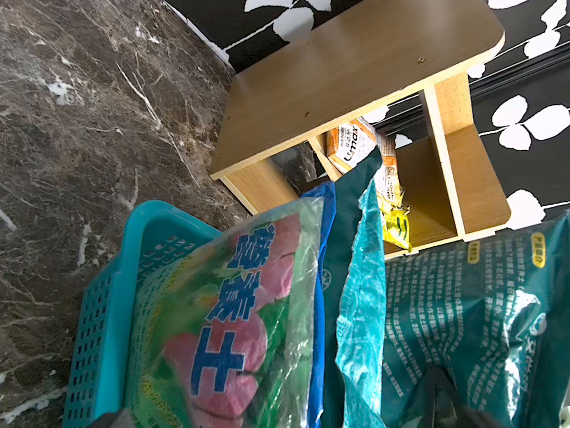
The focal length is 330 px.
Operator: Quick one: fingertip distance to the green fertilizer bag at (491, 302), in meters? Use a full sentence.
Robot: The straight-line distance between the gripper tips and the green fertilizer bag at (491, 302) is 0.242 m.
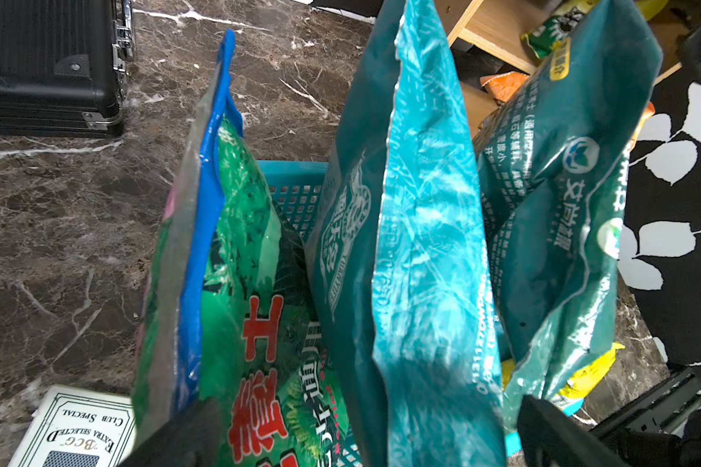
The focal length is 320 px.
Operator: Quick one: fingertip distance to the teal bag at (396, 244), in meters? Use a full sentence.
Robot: The straight-line distance between the gripper tips and the teal bag at (396, 244) is 0.049 m.
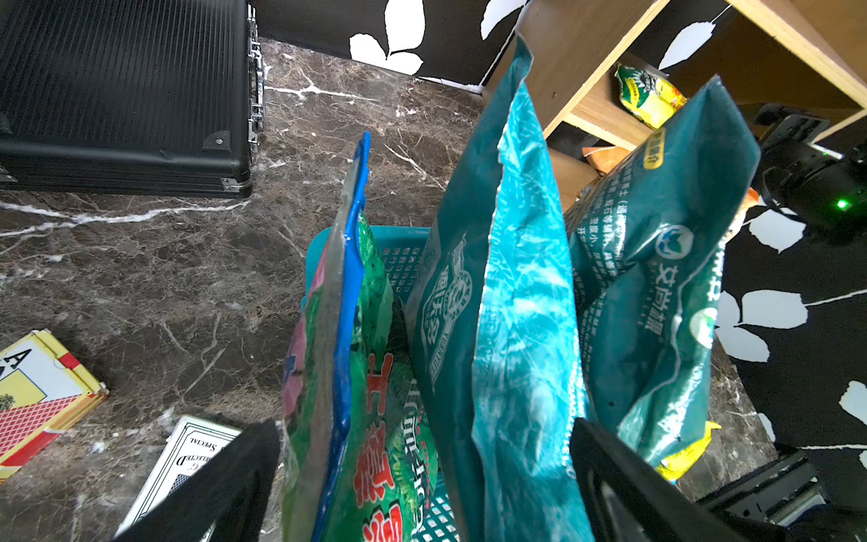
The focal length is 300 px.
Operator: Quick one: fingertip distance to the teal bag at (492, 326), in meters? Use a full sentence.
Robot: The straight-line distance between the gripper tips and the teal bag at (492, 326) is 0.042 m.
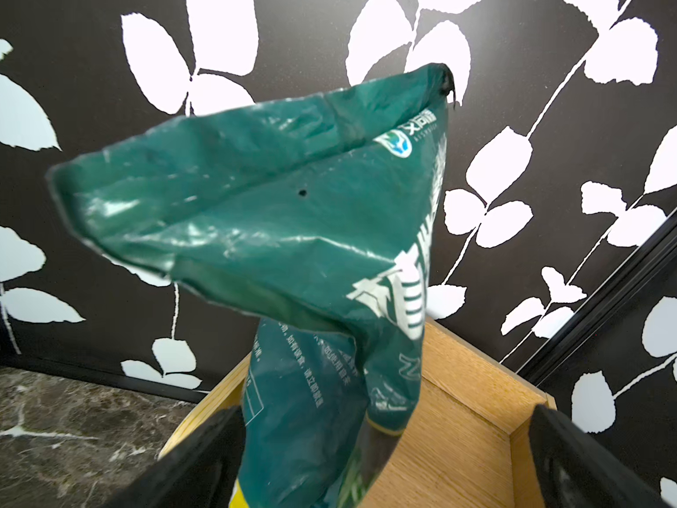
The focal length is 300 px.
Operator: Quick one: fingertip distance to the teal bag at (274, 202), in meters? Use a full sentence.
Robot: The straight-line distance between the gripper tips and the teal bag at (274, 202) is 0.072 m.
